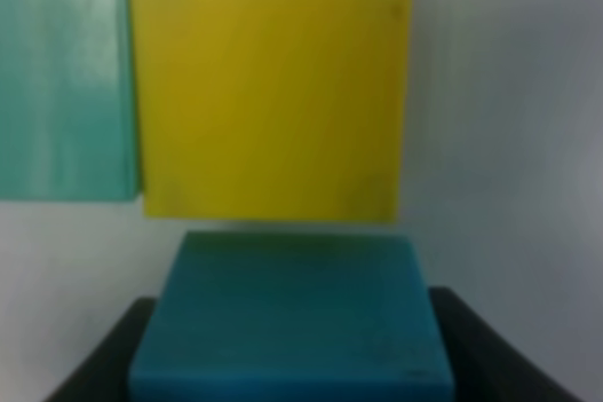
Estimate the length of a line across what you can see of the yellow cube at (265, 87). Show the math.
Real span ≈ 3.8 cm
Edges: (137, 86), (404, 89)
Span in the image = √((404 - 137)² + (89 - 86)²) = 267 px
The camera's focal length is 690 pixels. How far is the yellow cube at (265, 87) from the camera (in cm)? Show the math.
Depth = focal length × real span / span in the image = 690 × 3.8 / 267 = 9.8 cm
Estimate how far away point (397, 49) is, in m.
0.098
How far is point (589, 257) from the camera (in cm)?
15.0
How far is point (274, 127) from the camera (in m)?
0.101
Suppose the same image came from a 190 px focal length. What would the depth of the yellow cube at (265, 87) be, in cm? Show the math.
Depth = focal length × real span / span in the image = 190 × 3.8 / 267 = 2.7 cm
